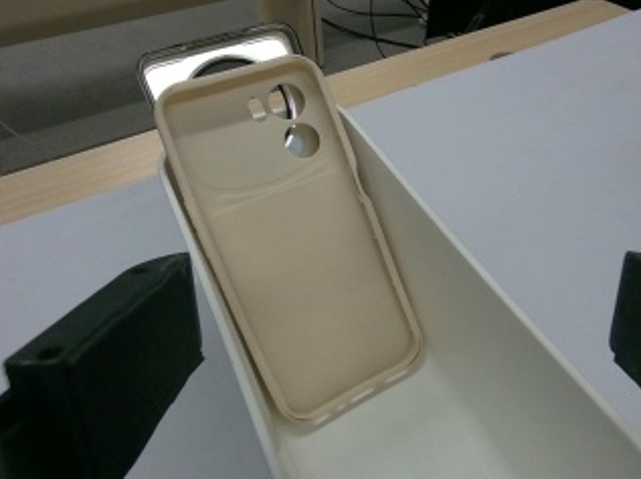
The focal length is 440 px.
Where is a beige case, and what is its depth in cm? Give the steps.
Location: (261, 158)
Opposite edges: (227, 72), (352, 403)
Apparent span = sqrt((352 - 227)^2 + (403 - 72)^2) = 354 px
Real span: about 17.0 cm
Distance = focal length * real span / apparent span = 440 * 17.0 / 354 = 21.1 cm
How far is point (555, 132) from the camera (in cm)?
38.4
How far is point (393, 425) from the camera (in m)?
0.217
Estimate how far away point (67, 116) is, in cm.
162.7
